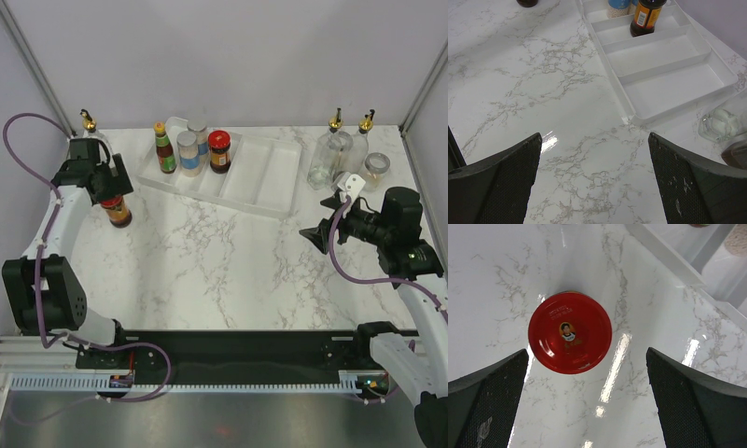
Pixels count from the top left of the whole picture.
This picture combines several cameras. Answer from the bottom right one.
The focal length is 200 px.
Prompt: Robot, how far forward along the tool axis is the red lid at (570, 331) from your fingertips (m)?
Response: 0.014

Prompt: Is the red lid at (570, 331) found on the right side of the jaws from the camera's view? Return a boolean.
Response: false

